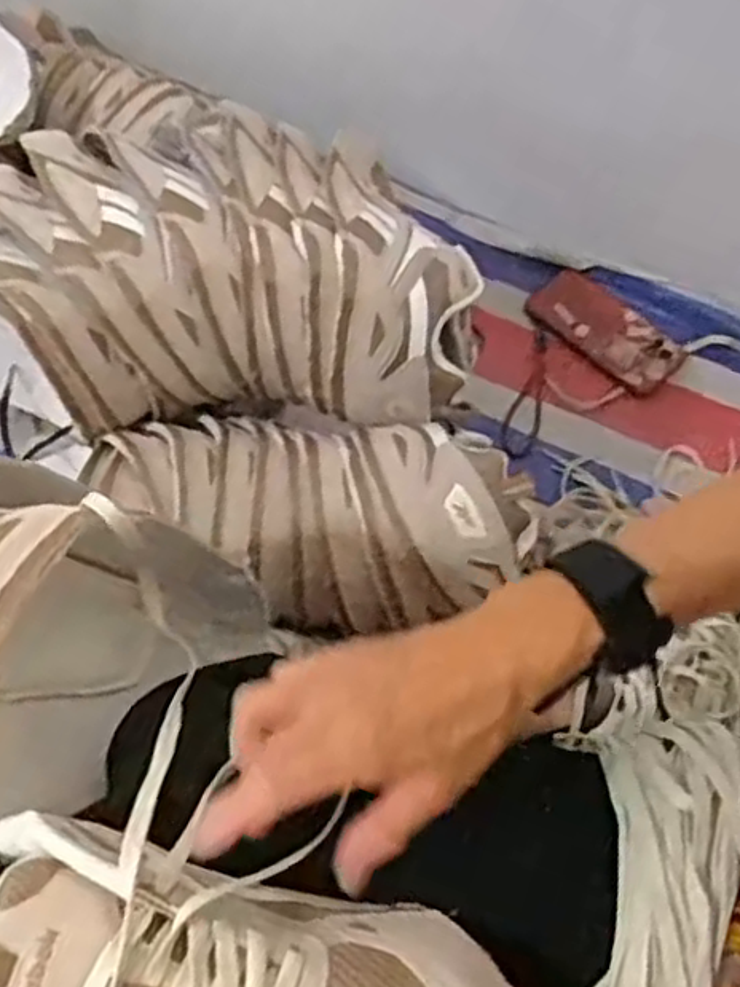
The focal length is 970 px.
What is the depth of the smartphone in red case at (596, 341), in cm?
98.4
